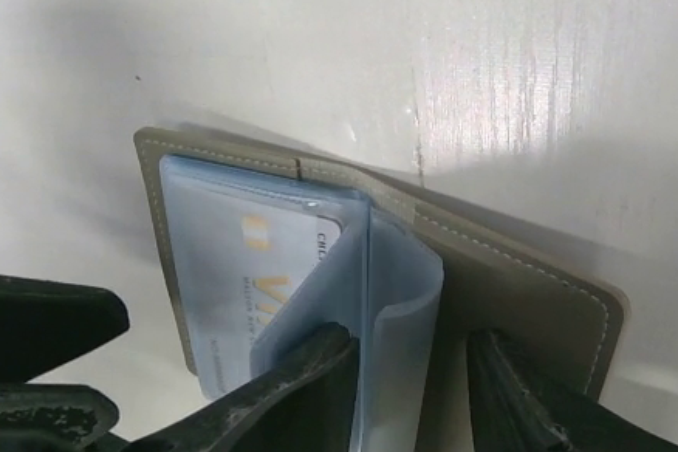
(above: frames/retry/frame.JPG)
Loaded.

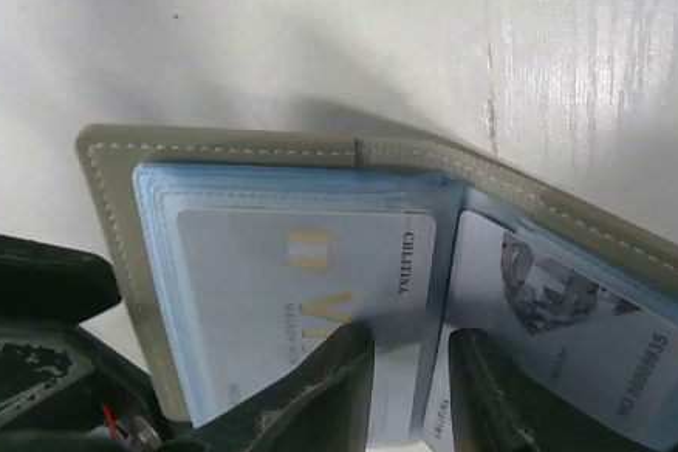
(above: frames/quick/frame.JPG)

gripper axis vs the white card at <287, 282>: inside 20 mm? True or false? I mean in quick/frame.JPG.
False
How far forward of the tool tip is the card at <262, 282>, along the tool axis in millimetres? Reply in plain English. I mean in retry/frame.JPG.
About 33 mm.
